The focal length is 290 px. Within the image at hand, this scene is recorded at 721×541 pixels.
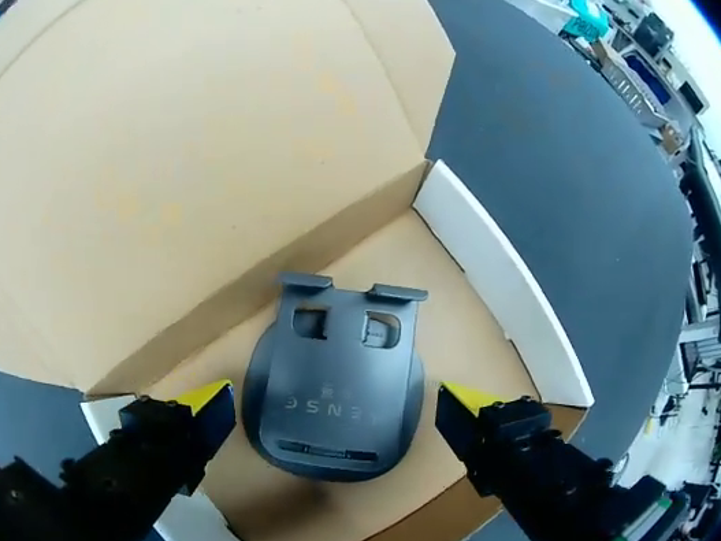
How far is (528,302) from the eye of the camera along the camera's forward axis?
106 millimetres

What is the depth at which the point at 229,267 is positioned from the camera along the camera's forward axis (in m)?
0.091

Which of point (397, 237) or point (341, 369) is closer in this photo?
point (341, 369)

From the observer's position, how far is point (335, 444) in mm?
97

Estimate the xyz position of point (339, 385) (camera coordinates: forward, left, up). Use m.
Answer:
(0.104, 0.007, -0.044)

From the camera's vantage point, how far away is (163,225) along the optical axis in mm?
74

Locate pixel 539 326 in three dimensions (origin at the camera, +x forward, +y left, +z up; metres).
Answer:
(0.106, -0.078, -0.023)

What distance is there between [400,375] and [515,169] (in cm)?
15.3

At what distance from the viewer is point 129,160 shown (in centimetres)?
6.2

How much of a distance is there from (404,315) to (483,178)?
106 millimetres

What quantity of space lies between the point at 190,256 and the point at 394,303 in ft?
0.255

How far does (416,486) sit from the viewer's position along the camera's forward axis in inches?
4.39

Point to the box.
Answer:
[501,282]

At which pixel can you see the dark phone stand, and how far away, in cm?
(331,374), 10.5 cm

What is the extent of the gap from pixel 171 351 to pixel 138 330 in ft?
0.089

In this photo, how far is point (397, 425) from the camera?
0.335 ft

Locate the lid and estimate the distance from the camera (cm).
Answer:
(171, 139), 6.7 cm

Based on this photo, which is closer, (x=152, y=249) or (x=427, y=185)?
(x=152, y=249)

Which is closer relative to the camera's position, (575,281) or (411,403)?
(411,403)

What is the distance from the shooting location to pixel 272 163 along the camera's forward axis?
85mm
